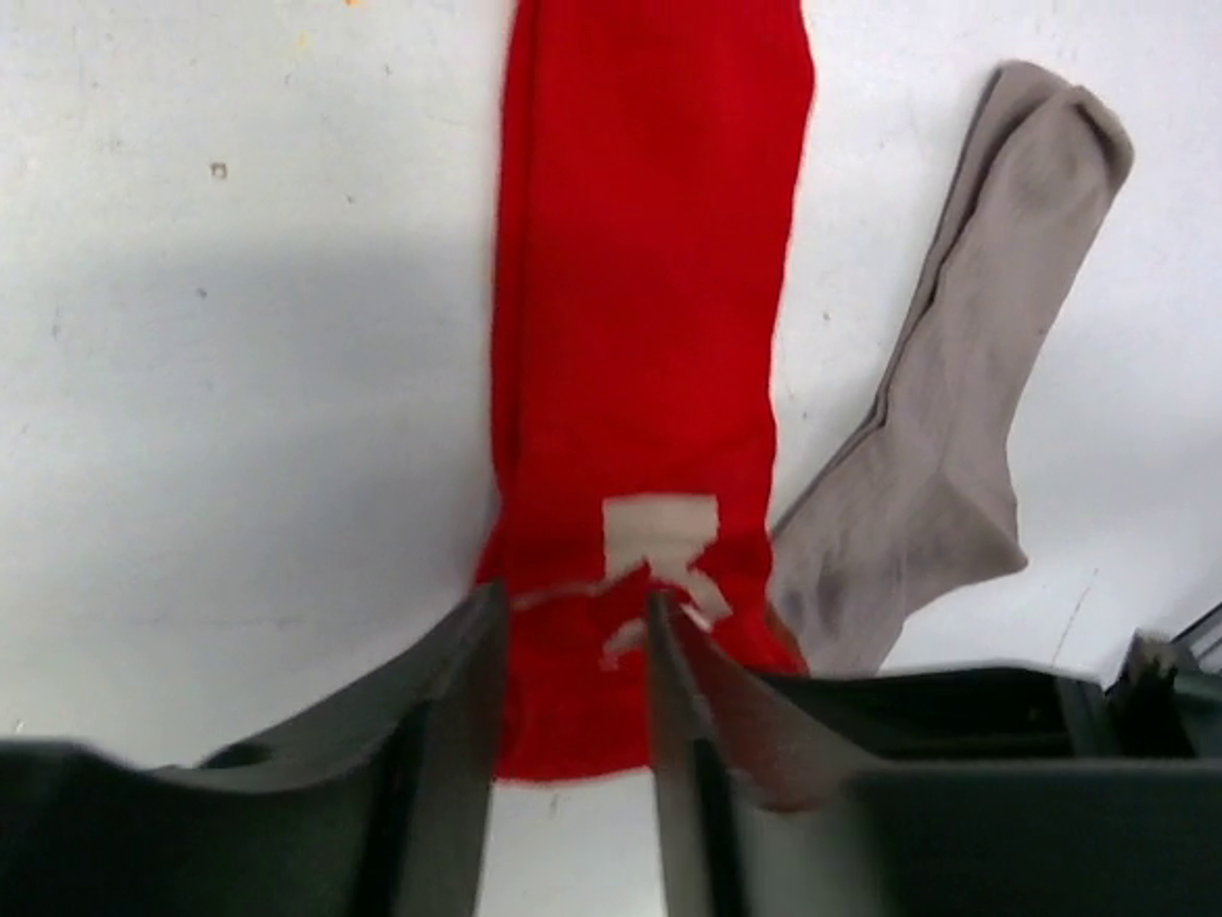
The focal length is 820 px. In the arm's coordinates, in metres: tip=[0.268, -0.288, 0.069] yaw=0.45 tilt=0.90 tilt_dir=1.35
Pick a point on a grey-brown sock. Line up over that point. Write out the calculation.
Grey-brown sock: pixel (909, 516)
Going straight down, the gripper lands at: (429, 535)
Error right in the picture ~ 0.181 m
Error up in the picture ~ -0.018 m (as if seen from straight overhead; perspective puts the point's pixel above the landing spot)
Picture right, in the arm's axes = (cos(yaw), sin(yaw)) = (cos(0.45), sin(0.45)) = (0.900, 0.435)
Picture up, in the arm's axes = (-sin(yaw), cos(yaw)) = (-0.435, 0.900)
Move = error right * picture right + error up * picture up = 0.181 * (0.900, 0.435) + (-0.018) * (-0.435, 0.900) = (0.171, 0.063) m
New position = tip + move = (0.268, -0.288) + (0.171, 0.063) = (0.439, -0.225) m
Length of the move = sqrt(0.171**2 + 0.063**2) = 0.182 m
Lined up to begin with (within 0.02 m)? 0.182 >= 0.02, so no
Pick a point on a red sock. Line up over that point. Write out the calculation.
Red sock: pixel (654, 113)
Going straight down, the gripper lands at: (429, 535)
Error right in the picture ~ 0.055 m
Error up in the picture ~ 0.099 m
Picture right, in the arm's axes = (cos(yaw), sin(yaw)) = (cos(0.45), sin(0.45)) = (0.900, 0.435)
Picture up, in the arm's axes = (-sin(yaw), cos(yaw)) = (-0.435, 0.900)
Move = error right * picture right + error up * picture up = 0.055 * (0.900, 0.435) + 0.099 * (-0.435, 0.900) = (0.006, 0.113) m
New position = tip + move = (0.268, -0.288) + (0.006, 0.113) = (0.274, -0.175) m
Length of the move = sqrt(0.006**2 + 0.113**2) = 0.113 m
Lined up to begin with (within 0.02 m)? 0.113 >= 0.02, so no
